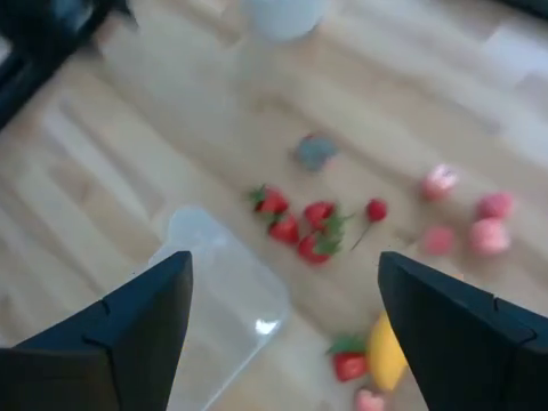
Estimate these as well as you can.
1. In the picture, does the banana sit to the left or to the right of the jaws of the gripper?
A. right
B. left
A
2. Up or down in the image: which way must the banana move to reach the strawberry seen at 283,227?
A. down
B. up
B
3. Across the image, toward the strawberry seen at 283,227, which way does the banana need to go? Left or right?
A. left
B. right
A
